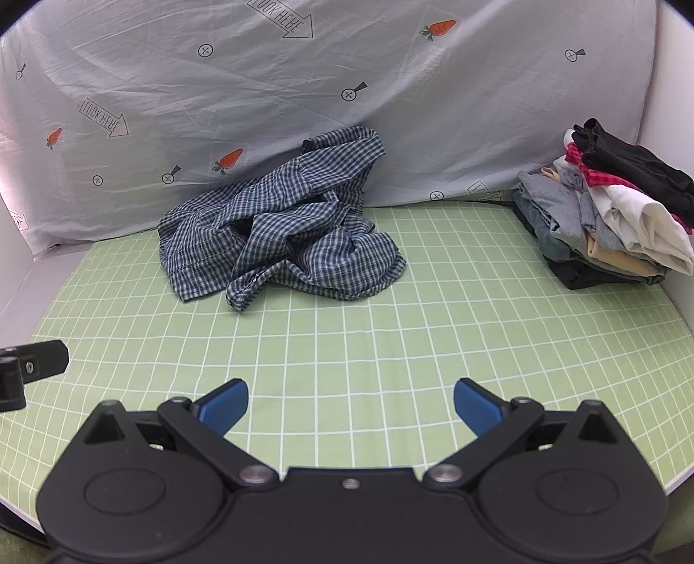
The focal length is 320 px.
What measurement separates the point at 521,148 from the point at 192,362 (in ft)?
2.40

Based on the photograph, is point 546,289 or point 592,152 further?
point 546,289

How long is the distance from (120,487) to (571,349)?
0.50m

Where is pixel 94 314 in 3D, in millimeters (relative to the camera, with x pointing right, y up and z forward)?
(-455, -21, 432)

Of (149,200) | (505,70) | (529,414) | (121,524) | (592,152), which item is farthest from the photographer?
(149,200)

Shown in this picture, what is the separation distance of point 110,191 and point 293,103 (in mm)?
459

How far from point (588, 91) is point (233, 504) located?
2.733 ft

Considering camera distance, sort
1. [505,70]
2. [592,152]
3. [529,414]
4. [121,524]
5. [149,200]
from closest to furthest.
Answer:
[121,524], [529,414], [592,152], [505,70], [149,200]

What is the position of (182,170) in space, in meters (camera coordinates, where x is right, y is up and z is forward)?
(-0.359, 0.277, 0.566)

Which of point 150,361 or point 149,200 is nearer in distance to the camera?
point 150,361

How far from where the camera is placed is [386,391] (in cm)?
36.2

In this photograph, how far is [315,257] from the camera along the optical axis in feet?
1.48

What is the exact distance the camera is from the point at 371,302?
0.47m

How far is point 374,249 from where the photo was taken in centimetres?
47.3

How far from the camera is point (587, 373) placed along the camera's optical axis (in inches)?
13.90

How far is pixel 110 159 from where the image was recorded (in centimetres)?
49.8

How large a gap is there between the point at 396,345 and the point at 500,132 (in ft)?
1.65

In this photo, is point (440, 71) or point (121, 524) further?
point (440, 71)

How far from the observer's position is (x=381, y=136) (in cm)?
58.9

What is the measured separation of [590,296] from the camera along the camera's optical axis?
18.29 inches

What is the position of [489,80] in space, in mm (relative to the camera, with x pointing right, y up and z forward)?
(267, 437, 482)

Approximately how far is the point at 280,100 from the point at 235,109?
0.09 metres

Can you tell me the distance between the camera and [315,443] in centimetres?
31.6
